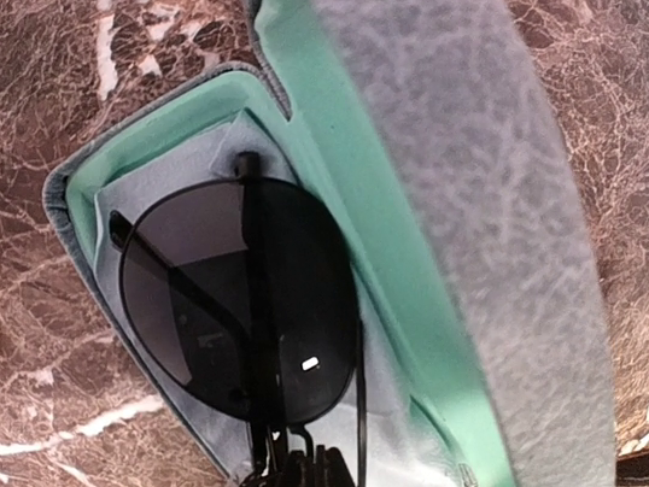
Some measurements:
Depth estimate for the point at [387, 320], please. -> That's 4.3 in.
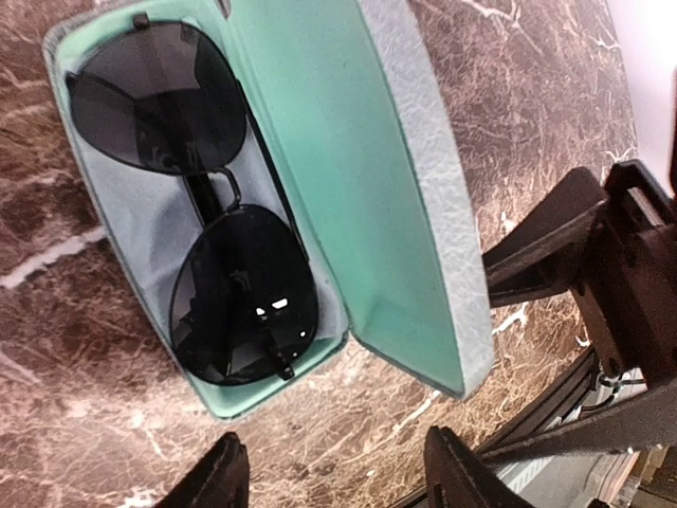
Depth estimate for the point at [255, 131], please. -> That's 4.8 in.
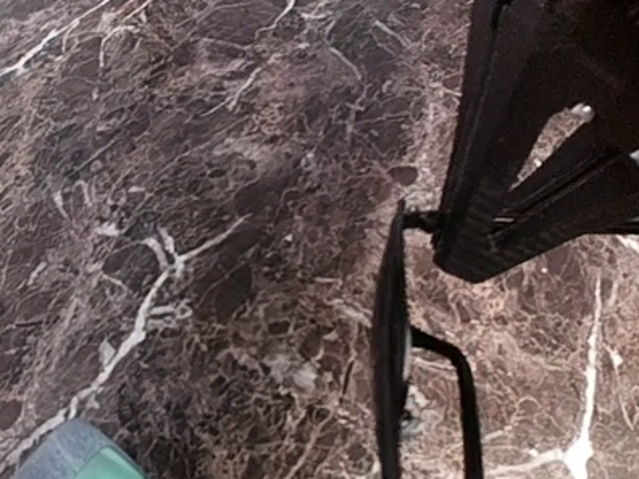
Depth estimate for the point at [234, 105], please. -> That's 13.8 in.
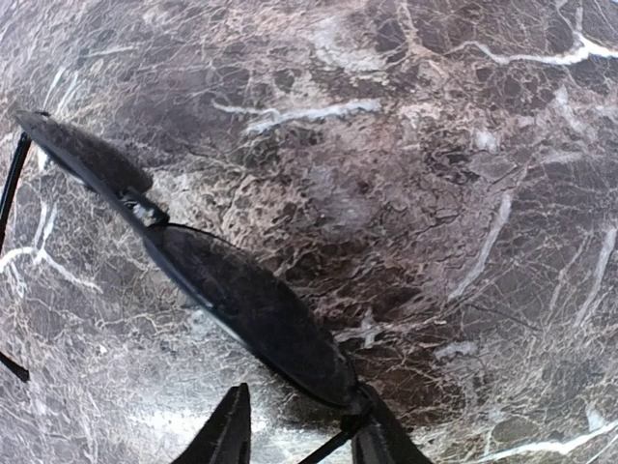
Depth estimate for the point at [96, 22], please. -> That's 5.1 in.
